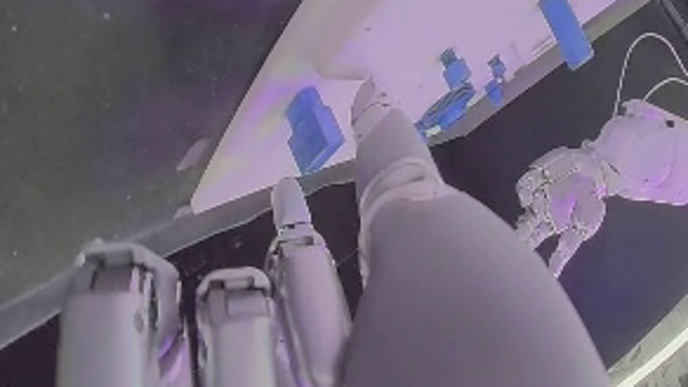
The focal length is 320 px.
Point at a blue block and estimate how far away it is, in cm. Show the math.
Position in the image: (314, 133)
Edge pixels: (294, 98), (326, 162)
Span in the image = √((326 − 294)² + (162 − 98)²) = 72 px
Actual span ≈ 2.8 cm
Depth = focal length × actual span ÷ span in the image = 320 × 2.8 ÷ 72 = 12.4 cm
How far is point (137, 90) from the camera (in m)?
0.073
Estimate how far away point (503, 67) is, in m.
0.265
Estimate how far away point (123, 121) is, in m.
0.079
